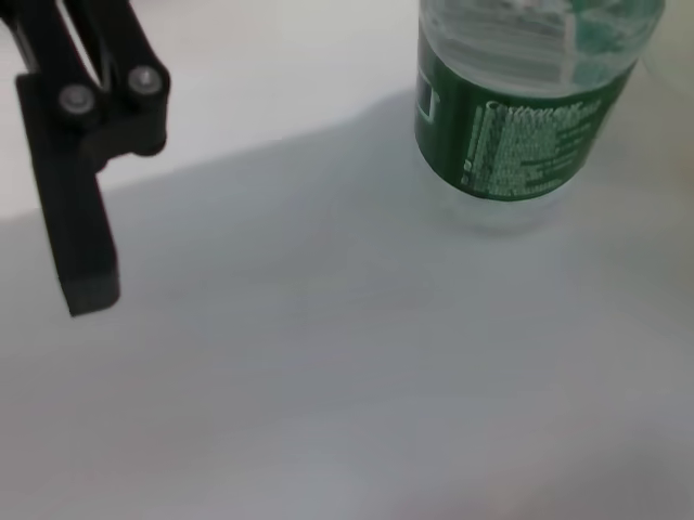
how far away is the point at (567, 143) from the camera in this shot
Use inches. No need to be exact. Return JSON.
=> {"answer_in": 7}
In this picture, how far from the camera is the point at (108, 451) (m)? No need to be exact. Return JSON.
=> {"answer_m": 0.21}
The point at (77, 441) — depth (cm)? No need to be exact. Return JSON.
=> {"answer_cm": 22}
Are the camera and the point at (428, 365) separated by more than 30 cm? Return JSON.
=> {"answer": false}
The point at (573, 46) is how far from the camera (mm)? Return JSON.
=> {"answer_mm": 152}
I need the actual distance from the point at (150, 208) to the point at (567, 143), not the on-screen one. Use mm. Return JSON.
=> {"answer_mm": 151}
